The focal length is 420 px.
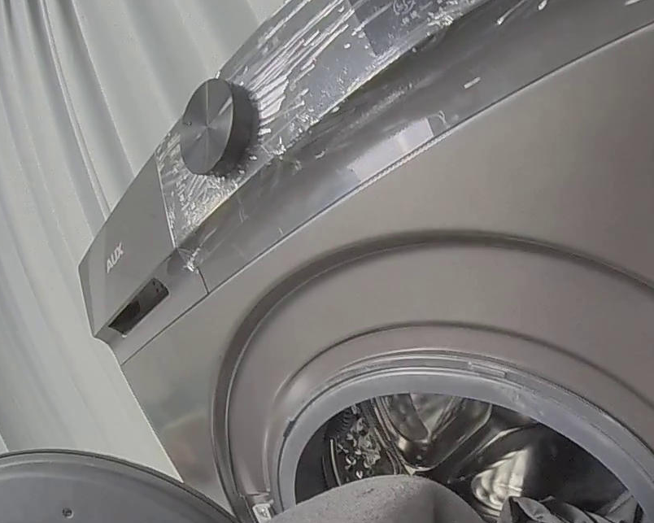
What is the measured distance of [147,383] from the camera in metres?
0.407

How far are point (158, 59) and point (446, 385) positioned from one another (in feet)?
3.790

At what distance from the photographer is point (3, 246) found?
1967mm

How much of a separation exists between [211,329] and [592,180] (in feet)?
0.886

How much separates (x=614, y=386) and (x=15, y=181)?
2.230 m

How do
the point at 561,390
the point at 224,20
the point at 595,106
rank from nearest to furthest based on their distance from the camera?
the point at 595,106 → the point at 561,390 → the point at 224,20

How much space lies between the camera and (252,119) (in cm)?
25.0

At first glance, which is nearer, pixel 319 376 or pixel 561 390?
pixel 561 390

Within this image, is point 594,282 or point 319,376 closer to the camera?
point 594,282

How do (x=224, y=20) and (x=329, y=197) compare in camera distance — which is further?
(x=224, y=20)

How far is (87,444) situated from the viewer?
1772mm

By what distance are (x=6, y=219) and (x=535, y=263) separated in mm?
2409

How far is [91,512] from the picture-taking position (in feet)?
1.000

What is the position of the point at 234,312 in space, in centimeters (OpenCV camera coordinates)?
(-6.6, 3.5, 30.1)

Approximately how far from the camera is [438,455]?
0.579 metres

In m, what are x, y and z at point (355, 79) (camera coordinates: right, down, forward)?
(0.013, -0.090, 0.205)

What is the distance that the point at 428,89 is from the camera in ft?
0.628

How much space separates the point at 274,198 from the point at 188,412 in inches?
9.20

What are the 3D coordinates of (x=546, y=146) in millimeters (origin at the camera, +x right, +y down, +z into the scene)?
(92, -53, 168)

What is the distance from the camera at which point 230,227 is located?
11.08 inches

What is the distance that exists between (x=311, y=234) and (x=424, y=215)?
69 mm

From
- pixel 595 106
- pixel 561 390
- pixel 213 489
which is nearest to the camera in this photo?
pixel 595 106

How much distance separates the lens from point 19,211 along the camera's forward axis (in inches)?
68.72
